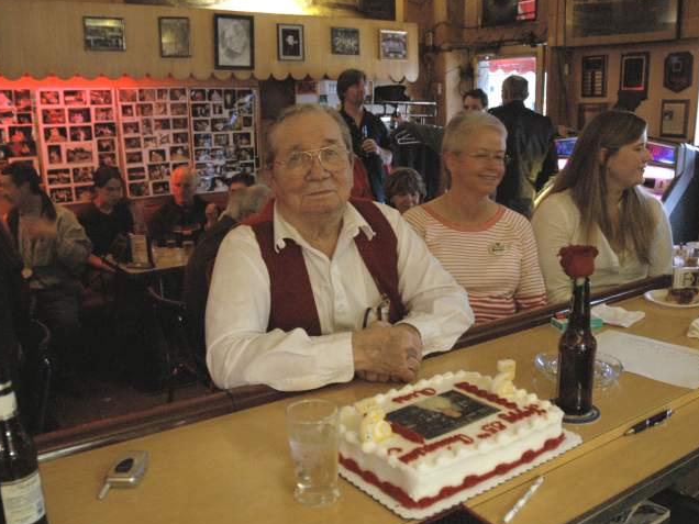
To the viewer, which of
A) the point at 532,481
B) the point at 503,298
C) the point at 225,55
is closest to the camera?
the point at 532,481

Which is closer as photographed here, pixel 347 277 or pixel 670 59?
pixel 347 277

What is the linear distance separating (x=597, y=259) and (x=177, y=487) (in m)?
2.10

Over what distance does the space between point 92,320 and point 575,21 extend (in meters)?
6.39

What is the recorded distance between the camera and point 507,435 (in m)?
1.19

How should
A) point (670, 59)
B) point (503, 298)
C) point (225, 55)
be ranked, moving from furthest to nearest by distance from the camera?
point (670, 59) → point (225, 55) → point (503, 298)

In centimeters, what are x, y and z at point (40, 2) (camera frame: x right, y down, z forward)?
(-232, -195, 506)

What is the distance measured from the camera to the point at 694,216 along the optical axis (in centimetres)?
621

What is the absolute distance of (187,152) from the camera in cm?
661

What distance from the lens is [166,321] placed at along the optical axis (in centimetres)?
346

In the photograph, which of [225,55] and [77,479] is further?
[225,55]

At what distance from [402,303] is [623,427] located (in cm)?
84

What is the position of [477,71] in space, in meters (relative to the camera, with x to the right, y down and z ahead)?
(1.85, -2.75, 9.70)

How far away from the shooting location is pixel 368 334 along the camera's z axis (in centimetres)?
161

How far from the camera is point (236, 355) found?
1629 mm

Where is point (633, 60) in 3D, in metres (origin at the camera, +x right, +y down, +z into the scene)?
(3.18, -2.25, 7.49)

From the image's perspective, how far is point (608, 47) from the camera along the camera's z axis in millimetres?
7733

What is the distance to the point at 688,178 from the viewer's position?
6.01m

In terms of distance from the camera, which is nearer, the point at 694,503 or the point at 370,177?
the point at 694,503

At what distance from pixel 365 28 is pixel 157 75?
222 centimetres

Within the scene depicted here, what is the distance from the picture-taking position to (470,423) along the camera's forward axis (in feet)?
4.09

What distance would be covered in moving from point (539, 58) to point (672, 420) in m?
7.83

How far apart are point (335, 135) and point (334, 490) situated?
43.9 inches
